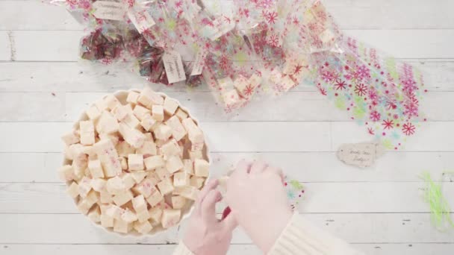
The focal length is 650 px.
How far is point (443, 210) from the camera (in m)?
1.17
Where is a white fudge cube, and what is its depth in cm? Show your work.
Position in the image: (108, 158)
Edge pixels: (101, 141), (115, 175)
Size in the image = √((115 − 101)² + (175 − 141)²) = 37 px
True size ≈ 6.0 cm
Distance from the camera = focal length × true size / size in the image = 650 × 6.0 / 37 = 105.4 cm
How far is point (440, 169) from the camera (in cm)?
117.4
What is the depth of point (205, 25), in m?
1.10
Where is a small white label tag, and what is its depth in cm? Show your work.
Position in the image: (173, 66)
Edge pixels: (169, 51), (178, 80)
Size in the image = √((178 − 169)² + (80 − 51)²) = 30 px
True size ≈ 5.2 cm
Distance from the camera = focal length × true size / size in the image = 650 × 5.2 / 30 = 112.7 cm
